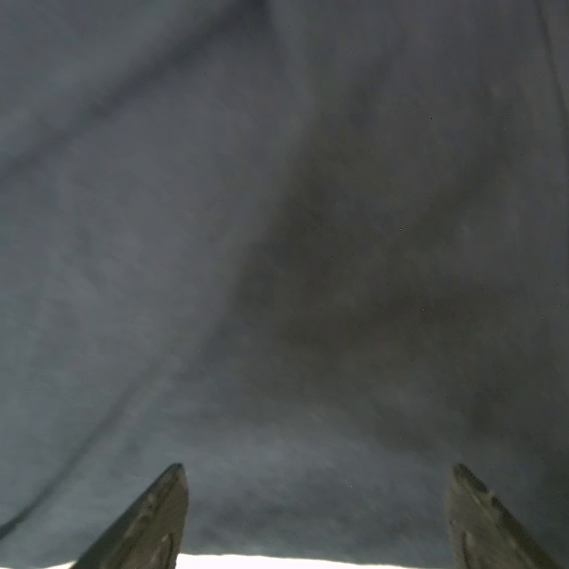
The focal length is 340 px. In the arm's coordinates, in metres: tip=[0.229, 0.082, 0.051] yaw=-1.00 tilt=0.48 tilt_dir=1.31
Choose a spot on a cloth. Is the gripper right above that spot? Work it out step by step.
Cloth: pixel (277, 245)
Where the gripper would land: (346, 429)
Error right in the image ~ -0.025 m
Error up in the image ~ 0.065 m
Image right, in the arm's axes = (cos(yaw), sin(yaw)) = (cos(-1.00), sin(-1.00)) = (0.540, -0.841)
Image up, in the arm's axes = (-sin(yaw), cos(yaw)) = (0.841, 0.540)
Move = error right * image right + error up * image up = -0.025 * (0.540, -0.841) + 0.065 * (0.841, 0.540) = (0.041, 0.056) m
Target = tip + move = (0.229, 0.082) + (0.041, 0.056) = (0.270, 0.138) m
Length of the move = sqrt(0.041**2 + 0.056**2) = 0.069 m
Lined up (within 0.02 m)? 0.069 >= 0.02, so no
